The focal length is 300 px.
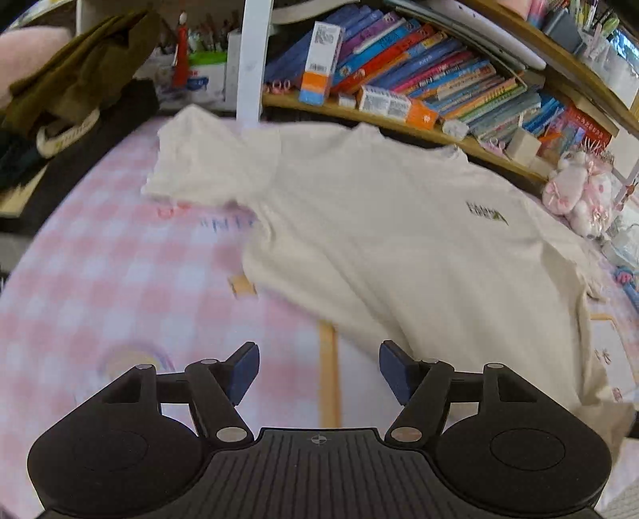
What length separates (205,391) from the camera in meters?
0.08

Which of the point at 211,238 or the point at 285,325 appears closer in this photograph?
the point at 285,325

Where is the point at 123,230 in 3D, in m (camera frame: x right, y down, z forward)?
(-0.199, -0.045, 0.252)

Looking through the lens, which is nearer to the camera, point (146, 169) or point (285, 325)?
point (285, 325)

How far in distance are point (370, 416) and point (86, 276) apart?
266 millimetres

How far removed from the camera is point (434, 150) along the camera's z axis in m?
0.50

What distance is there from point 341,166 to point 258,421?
1.086 feet

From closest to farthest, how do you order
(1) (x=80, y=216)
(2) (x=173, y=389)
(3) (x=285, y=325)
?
(2) (x=173, y=389)
(3) (x=285, y=325)
(1) (x=80, y=216)

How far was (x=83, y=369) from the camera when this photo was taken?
0.529ft

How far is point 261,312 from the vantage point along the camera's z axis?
0.22 meters

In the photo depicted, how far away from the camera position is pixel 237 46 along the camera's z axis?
1.290ft

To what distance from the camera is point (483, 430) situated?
2.18 inches

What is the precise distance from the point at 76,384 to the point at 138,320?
7.4cm

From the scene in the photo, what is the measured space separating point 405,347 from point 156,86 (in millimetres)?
661

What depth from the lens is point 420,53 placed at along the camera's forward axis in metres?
0.41

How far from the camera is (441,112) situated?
0.50m

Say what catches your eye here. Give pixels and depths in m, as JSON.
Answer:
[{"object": "wooden shelf", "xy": [399, 124], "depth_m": 0.464}]

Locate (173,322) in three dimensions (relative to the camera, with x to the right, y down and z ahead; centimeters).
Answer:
(-11.1, 3.6, 20.5)
